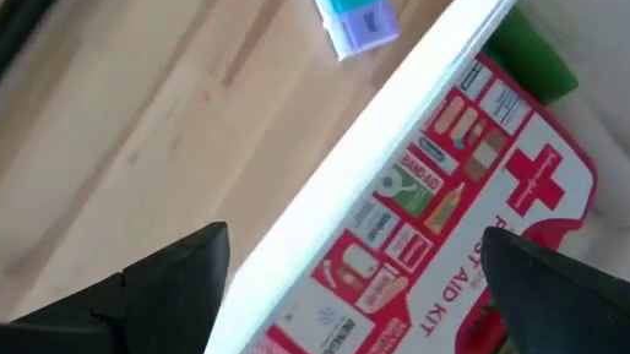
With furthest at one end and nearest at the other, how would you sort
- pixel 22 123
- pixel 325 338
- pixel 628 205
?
pixel 628 205 → pixel 22 123 → pixel 325 338

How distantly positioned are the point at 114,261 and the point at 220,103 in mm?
150

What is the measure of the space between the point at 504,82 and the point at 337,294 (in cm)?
18.7

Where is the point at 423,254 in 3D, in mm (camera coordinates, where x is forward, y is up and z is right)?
(265, -52, 73)

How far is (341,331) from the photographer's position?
10.04 inches

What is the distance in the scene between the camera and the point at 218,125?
328 millimetres

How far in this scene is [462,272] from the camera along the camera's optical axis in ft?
0.887

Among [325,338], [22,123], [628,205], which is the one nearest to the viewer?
[325,338]

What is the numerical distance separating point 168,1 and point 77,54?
0.081 meters

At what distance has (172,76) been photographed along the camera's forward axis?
0.321 m

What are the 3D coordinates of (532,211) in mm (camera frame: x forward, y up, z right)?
(280, -25, 157)

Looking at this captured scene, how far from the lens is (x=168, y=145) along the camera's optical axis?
321 millimetres

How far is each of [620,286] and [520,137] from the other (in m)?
0.232

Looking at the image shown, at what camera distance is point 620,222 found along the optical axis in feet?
1.204

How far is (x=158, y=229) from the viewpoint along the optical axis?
1.050ft

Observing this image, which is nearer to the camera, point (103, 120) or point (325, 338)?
point (325, 338)

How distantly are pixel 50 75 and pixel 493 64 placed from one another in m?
0.328

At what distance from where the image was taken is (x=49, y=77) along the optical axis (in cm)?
30.5

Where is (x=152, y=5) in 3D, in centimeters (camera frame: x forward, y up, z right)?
(31.8, 13.7, -12.9)

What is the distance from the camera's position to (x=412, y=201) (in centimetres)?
26.3

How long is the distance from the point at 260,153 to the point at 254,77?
6.4cm

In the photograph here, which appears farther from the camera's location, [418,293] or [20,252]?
[20,252]

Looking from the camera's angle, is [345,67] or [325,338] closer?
[325,338]
